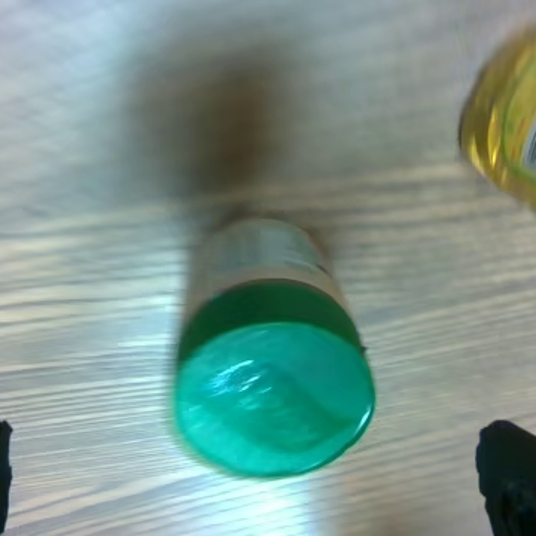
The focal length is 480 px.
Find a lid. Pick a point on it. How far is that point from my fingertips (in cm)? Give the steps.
Where the fingertips would meet: pixel (255, 443), depth ≈ 9.5 cm
Lid: pixel (276, 396), depth ≈ 14.6 cm
Ahead = object depth - fingertip depth = 14.6 - 9.5 = 5.1 cm
Right of the fingertips ≈ 0.6 cm
Down from the fingertips ≈ 0.5 cm
Straight-line distance = sqrt(ahead^2 + right^2 + down^2) = sqrt(5.1^2 + 0.6^2 + 0.5^2) = 5.2 cm
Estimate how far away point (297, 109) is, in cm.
19.4
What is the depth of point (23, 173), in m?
0.200
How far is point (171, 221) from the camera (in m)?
0.213
